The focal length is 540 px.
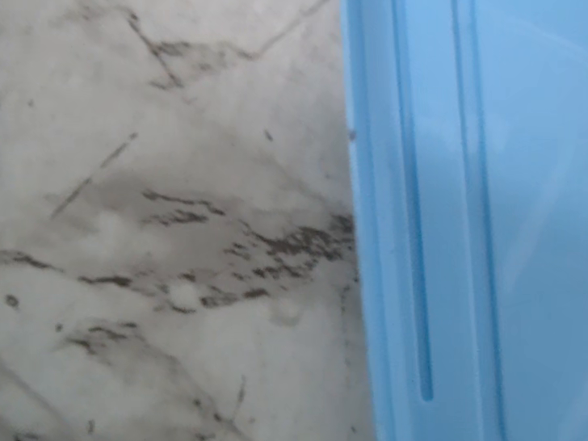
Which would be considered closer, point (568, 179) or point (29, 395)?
point (568, 179)

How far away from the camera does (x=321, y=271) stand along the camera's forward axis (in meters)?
0.10

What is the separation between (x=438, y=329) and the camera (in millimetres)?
91

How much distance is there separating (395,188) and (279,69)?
0.097ft

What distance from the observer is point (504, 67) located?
93mm

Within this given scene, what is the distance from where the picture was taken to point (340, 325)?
0.320 feet

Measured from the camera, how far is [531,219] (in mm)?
89

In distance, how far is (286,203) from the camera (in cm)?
10.2

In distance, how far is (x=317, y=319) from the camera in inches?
3.89

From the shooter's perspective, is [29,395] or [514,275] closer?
[514,275]

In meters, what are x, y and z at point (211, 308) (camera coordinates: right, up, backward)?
(-0.014, -0.016, -0.104)

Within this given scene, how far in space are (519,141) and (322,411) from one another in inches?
2.26

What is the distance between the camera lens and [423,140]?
95mm

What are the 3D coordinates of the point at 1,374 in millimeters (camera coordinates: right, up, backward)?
(-53, -28, -113)

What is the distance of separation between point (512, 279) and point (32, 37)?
97 millimetres

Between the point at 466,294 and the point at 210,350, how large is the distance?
4.8 cm

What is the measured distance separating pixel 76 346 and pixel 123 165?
0.03 m

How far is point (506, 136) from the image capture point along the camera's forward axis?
92 mm

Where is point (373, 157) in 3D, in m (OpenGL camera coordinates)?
(0.014, 0.010, -0.096)

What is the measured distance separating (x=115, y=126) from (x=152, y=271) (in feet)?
0.09
